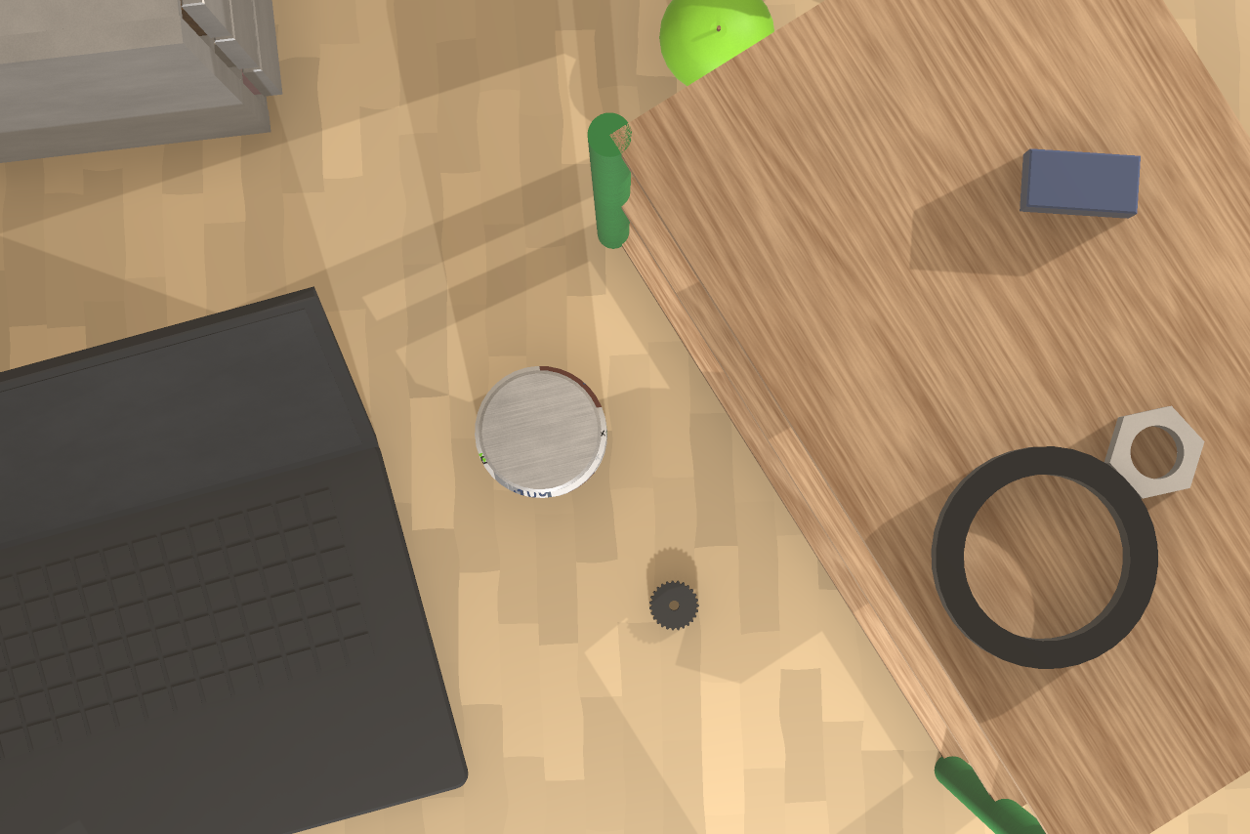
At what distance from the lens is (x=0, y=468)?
2.144 m

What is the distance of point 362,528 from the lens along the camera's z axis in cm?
224.0

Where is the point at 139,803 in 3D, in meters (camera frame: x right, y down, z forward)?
(-0.309, 0.246, 2.237)

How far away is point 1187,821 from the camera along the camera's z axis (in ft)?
7.379

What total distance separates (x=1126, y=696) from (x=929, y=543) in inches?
4.54

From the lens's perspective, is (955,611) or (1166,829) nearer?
(955,611)

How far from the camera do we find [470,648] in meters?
2.251

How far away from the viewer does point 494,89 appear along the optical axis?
2.258 metres

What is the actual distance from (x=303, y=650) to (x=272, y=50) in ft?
1.251

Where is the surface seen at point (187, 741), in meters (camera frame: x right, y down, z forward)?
(-0.279, 0.207, 2.238)

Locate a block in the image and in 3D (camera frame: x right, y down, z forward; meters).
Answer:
(1080, 184), at (0.207, -0.106, 1.599)

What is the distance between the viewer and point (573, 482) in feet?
7.003

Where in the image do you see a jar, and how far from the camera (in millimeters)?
(541, 432), 2118 millimeters

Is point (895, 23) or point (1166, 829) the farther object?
point (1166, 829)

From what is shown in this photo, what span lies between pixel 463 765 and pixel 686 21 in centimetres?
49.1

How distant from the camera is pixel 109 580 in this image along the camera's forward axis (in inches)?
88.18

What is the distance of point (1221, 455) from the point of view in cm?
162.6

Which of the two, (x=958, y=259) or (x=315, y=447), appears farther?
(x=315, y=447)

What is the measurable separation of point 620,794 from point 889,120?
737 millimetres
